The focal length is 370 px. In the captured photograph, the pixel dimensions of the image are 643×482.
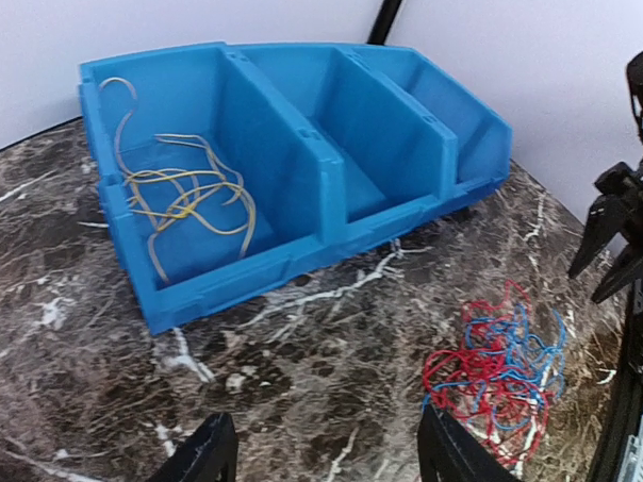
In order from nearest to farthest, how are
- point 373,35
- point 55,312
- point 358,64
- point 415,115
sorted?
1. point 55,312
2. point 415,115
3. point 358,64
4. point 373,35

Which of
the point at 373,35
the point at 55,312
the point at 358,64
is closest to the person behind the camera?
the point at 55,312

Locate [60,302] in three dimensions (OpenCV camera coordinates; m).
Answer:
(-0.213, 0.051, 0.243)

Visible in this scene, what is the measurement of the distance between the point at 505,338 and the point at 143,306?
0.341 metres

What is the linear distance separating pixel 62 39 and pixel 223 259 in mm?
334

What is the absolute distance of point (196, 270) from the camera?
295 millimetres

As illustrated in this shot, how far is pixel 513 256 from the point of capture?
1.416 feet

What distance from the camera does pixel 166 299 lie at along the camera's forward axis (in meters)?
0.218

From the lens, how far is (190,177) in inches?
13.76

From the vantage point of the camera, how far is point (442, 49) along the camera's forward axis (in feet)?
2.206

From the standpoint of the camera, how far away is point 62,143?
0.342m

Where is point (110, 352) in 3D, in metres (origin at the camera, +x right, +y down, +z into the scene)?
(-0.159, 0.085, 0.235)

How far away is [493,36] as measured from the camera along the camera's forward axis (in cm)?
58.5

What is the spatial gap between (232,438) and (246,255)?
0.812 feet

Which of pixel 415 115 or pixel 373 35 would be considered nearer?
pixel 415 115

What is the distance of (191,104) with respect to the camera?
1.175 feet

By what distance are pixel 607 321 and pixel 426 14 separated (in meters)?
0.678

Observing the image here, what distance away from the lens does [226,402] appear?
24.1 centimetres

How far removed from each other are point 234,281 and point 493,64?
66.4cm

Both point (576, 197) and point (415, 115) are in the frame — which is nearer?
point (415, 115)

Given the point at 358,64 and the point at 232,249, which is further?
the point at 358,64

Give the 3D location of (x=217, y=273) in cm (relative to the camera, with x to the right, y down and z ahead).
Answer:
(-7.0, 2.2, 24.0)

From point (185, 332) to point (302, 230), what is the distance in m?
0.125
